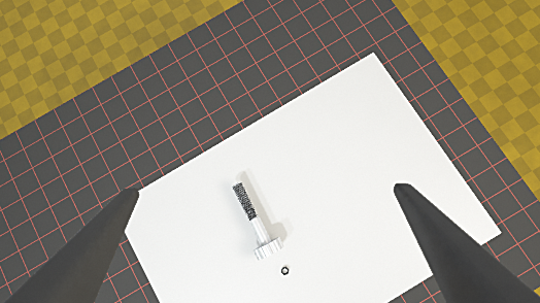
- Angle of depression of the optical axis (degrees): 80
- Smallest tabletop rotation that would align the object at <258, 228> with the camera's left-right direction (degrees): 63
